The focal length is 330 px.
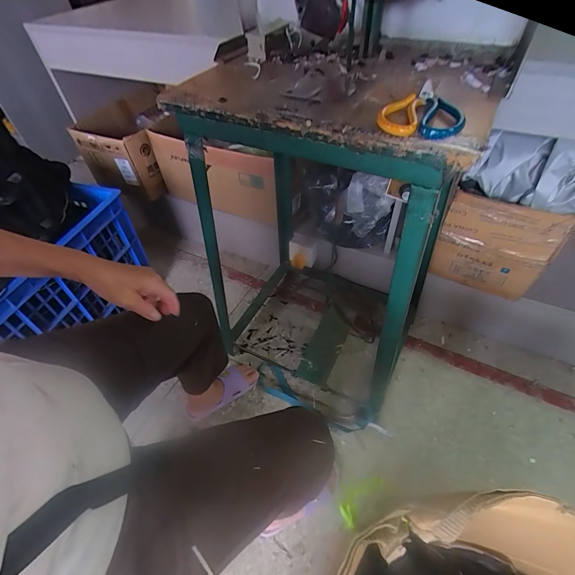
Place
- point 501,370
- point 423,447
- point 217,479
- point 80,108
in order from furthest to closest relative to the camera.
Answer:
point 80,108, point 501,370, point 423,447, point 217,479

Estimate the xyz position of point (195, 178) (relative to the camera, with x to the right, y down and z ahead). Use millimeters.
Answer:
(-175, -206, 623)

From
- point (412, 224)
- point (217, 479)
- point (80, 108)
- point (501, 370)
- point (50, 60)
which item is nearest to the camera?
point (217, 479)

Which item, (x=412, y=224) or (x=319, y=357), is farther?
(x=319, y=357)

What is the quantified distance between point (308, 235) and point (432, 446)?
0.743 m

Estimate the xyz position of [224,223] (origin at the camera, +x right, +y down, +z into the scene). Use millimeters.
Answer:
(-252, -253, 1301)

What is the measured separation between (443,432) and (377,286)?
49.2cm

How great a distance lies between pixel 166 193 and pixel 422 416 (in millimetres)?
1245

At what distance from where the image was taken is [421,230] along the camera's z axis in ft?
1.529

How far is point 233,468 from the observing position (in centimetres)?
38.9

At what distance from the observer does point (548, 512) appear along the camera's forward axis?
0.299m

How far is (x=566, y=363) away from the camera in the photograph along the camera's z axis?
101.2 centimetres

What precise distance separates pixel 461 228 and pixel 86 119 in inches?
54.78

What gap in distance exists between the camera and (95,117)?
128.1cm

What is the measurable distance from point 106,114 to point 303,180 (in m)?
0.845

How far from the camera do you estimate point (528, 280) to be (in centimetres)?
84.6

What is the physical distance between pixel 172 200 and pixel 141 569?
1.295m

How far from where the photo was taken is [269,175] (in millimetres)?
1027

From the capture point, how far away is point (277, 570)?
2.356 feet

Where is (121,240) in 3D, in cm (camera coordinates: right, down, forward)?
(-53.1, -15.1, 104.7)

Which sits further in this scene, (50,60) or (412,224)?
(50,60)

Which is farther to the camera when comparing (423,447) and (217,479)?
(423,447)

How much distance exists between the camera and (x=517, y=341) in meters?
1.032
